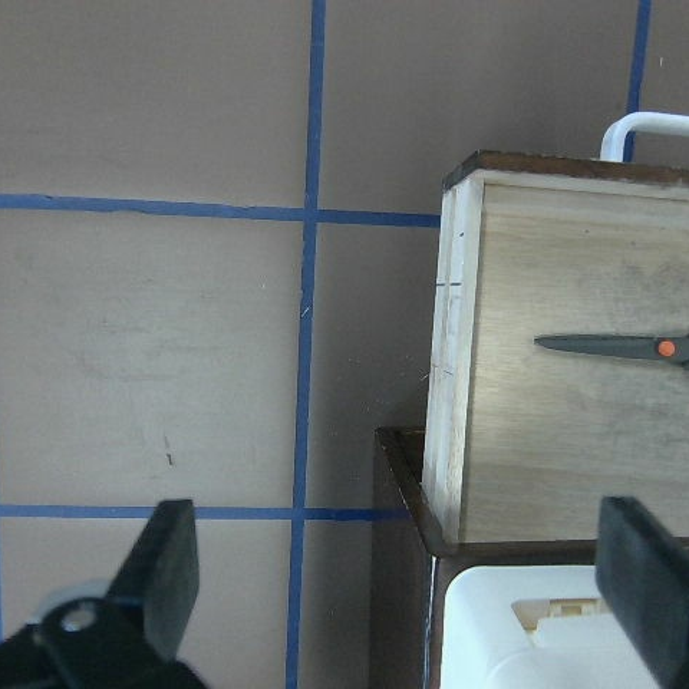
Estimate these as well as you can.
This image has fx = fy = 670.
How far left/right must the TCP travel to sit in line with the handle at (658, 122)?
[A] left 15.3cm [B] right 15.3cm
B
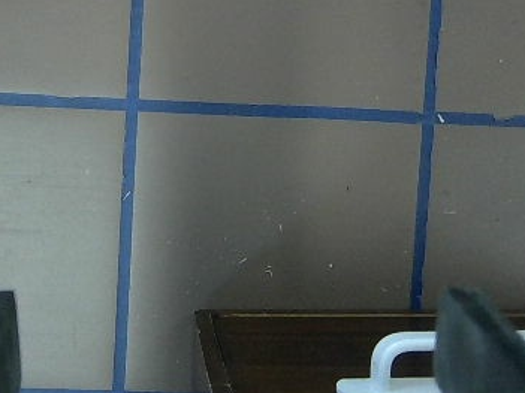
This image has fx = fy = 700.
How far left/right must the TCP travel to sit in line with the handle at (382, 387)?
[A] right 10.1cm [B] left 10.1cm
A
